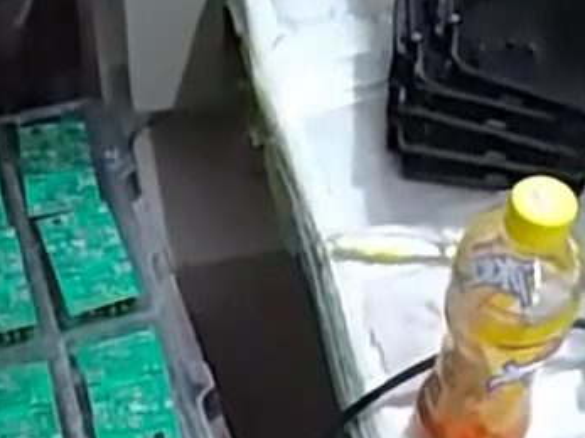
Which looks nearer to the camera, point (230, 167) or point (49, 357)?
point (49, 357)

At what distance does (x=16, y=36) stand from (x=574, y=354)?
2.718ft

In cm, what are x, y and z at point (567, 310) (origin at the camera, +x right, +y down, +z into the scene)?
(13.2, 4.4, 57.1)

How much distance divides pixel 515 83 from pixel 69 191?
0.399 metres

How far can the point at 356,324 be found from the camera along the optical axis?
76.1 centimetres

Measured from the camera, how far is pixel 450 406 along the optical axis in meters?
0.642

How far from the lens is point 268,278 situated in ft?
3.763

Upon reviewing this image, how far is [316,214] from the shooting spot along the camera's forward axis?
0.794m

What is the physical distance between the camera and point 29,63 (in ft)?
4.370

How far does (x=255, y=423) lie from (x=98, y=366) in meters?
0.320

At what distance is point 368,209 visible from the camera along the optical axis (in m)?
0.799

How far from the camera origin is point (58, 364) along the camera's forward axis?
0.890 metres

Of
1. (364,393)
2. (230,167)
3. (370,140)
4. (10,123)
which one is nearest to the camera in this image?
(364,393)

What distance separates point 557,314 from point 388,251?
223mm

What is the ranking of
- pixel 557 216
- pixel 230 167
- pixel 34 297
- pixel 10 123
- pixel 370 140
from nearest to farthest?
pixel 557 216
pixel 370 140
pixel 34 297
pixel 10 123
pixel 230 167

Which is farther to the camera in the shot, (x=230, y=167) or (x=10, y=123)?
(x=230, y=167)

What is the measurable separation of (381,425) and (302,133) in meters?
0.232

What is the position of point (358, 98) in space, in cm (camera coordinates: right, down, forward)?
(4.8, -8.8, 86.1)

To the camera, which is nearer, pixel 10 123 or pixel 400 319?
pixel 400 319

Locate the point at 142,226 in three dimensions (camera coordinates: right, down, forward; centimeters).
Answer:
(-12.9, 0.7, 101.1)

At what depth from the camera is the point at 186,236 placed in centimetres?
130.2

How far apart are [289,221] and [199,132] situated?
0.376 meters

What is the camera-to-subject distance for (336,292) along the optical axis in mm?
777
